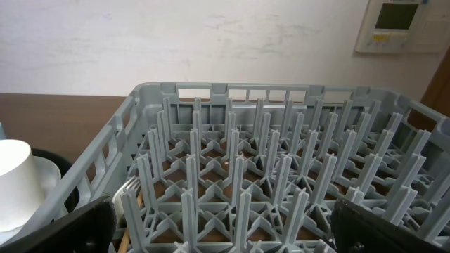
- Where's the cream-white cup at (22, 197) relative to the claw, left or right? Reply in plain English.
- From the hand's current position, the cream-white cup at (22, 197) is to the left.
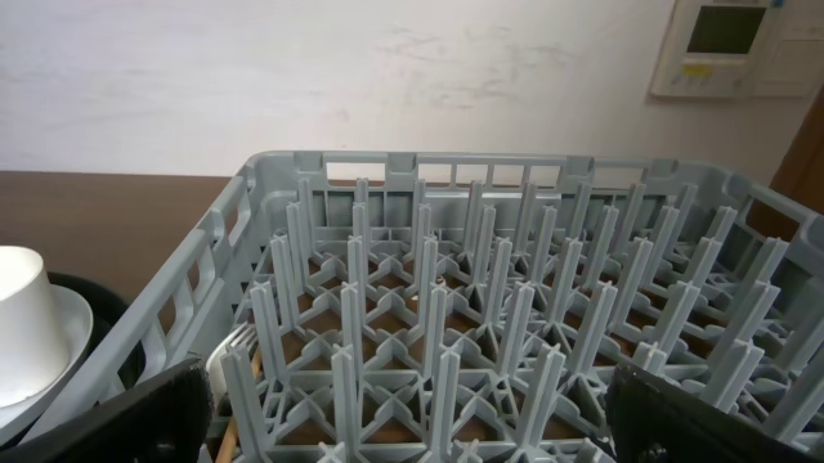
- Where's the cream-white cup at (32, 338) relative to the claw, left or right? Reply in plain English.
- From the hand's current position, the cream-white cup at (32, 338) is to the left.
